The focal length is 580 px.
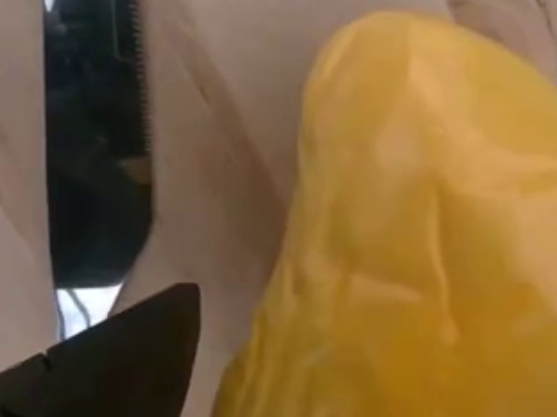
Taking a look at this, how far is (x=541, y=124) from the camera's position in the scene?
0.078m

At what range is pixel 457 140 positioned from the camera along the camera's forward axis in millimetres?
75

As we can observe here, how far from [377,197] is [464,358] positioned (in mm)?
24

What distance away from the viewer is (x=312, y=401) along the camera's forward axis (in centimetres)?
7.8

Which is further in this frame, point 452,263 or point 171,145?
point 171,145

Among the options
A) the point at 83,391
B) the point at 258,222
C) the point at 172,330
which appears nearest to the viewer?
the point at 83,391

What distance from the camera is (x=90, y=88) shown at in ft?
0.352

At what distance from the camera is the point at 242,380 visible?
3.46 inches

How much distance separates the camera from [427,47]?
0.078 metres

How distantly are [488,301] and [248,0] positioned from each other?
64mm

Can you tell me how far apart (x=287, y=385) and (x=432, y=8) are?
6.7 cm

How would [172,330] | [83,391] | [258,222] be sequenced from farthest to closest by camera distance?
[258,222]
[172,330]
[83,391]

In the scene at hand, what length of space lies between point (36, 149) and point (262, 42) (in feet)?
0.154

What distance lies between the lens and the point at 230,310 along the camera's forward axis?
119mm

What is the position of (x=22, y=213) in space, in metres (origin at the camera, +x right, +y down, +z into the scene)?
(-0.049, 0.001, 0.117)

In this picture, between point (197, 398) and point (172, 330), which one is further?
point (197, 398)

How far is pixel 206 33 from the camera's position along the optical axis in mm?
103

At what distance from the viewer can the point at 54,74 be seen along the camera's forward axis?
107 millimetres

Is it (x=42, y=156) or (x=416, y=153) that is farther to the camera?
(x=42, y=156)

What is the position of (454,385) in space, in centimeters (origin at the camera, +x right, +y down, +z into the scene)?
(2.3, 2.3, 7.5)

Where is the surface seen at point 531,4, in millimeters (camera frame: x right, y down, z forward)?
(43, -35, 96)
